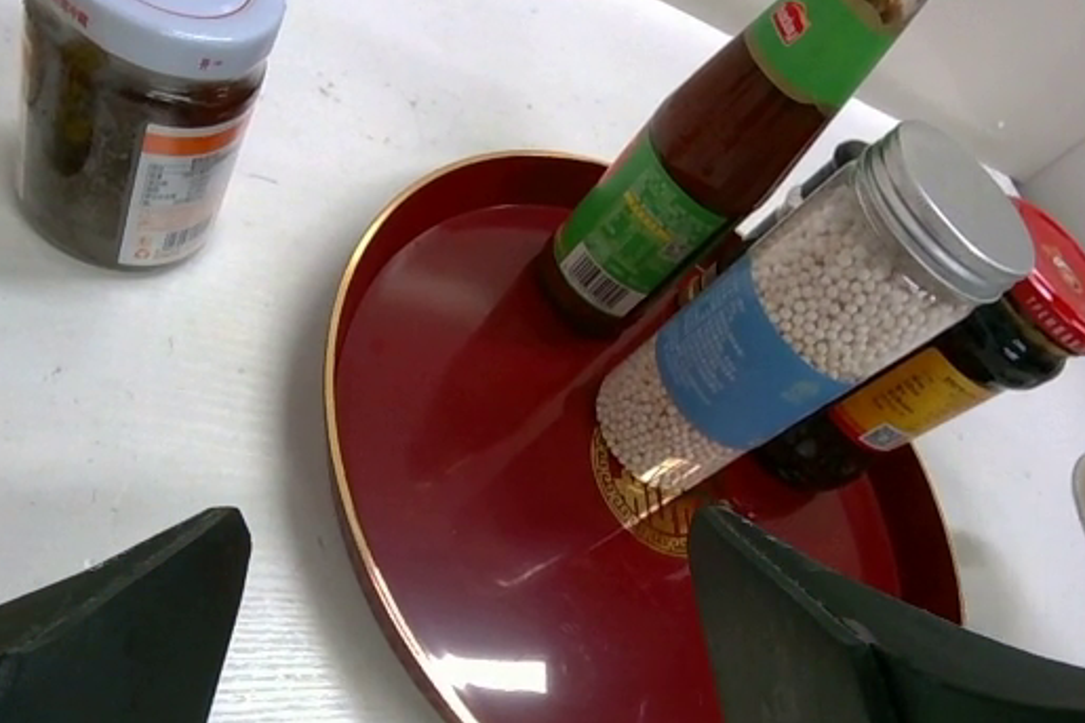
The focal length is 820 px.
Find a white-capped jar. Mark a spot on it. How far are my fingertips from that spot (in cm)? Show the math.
Where the fingertips would meet: pixel (464, 527), depth ≈ 14.9 cm
White-capped jar: pixel (152, 17), depth ≈ 19.3 cm
Forward = object depth - fingertip depth = 19.3 - 14.9 = 4.4 cm
Right of the fingertips ≈ -7.5 cm
Down from the fingertips ≈ -11.6 cm
Distance = √(forward² + right² + down²) = √(4.4² + (-7.5)² + (-11.6)²) = 14.5 cm
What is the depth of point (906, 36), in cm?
65.5
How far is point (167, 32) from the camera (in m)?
0.195
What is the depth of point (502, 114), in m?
0.409
